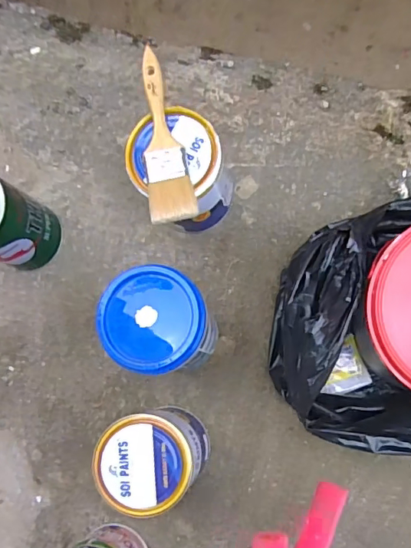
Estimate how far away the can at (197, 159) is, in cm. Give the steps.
Edges: (180, 106), (181, 230)
Real size parallel to the image plane ~ 15.3 cm
Size in the image = sqrt((181 - 180)**2 + (230 - 106)**2) = 124 px
Focal length ~ 500 px
Distance from the camera = focal length * real size / size in the image = 500 * 15.3 / 124 = 61.7 cm
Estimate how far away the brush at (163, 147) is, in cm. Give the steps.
Edges: (147, 44), (170, 223)
Real size parallel to the image plane ~ 19.6 cm
Size in the image = sqrt((170 - 147)**2 + (223 - 44)**2) = 180 px
Distance from the camera = focal length * real size / size in the image = 500 * 19.6 / 180 = 54.4 cm
